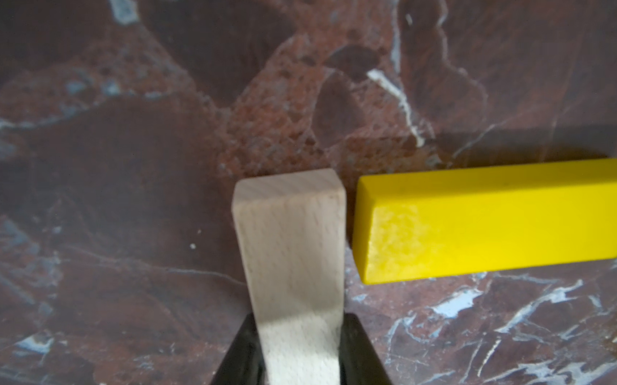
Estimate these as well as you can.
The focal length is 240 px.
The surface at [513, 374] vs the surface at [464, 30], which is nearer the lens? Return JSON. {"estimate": "surface at [464, 30]"}
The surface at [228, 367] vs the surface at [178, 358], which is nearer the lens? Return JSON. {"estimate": "surface at [228, 367]"}
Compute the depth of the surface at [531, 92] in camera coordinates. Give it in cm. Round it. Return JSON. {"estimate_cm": 7}
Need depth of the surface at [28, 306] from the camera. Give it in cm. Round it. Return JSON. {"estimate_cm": 8}
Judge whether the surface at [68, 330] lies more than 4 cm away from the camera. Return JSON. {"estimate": true}
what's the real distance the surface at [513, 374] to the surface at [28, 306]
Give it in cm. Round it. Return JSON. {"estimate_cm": 24}
